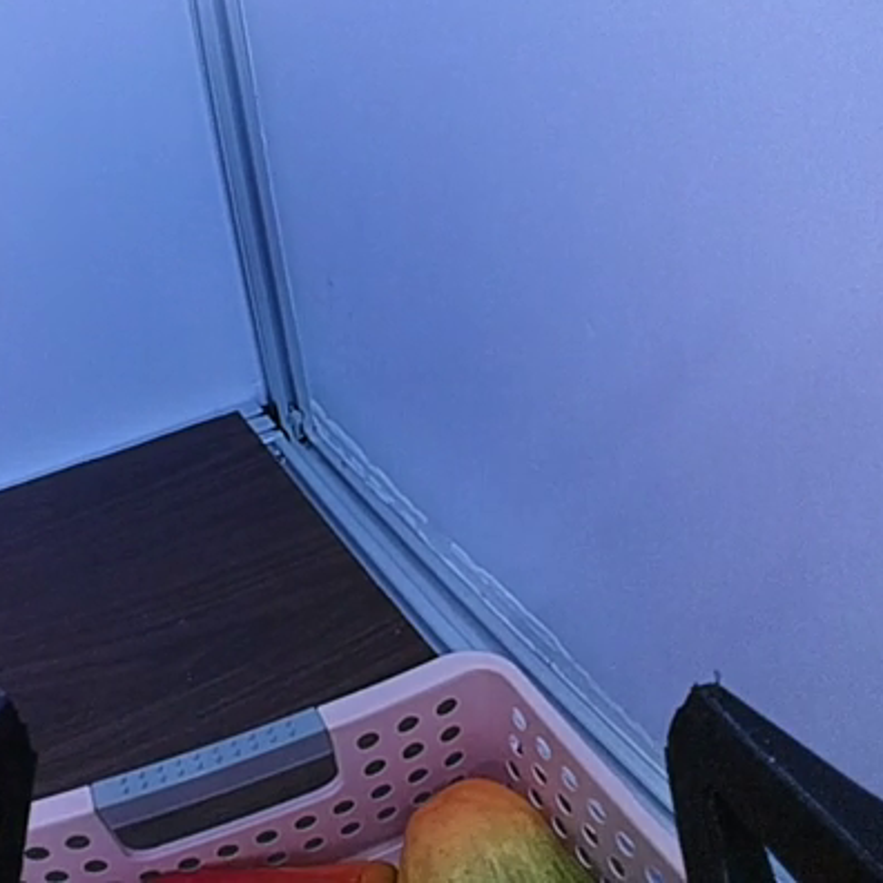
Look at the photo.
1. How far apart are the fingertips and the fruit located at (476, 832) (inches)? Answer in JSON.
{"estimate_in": 5.8}
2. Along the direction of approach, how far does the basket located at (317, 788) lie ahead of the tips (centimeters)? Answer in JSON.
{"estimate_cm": 8.6}
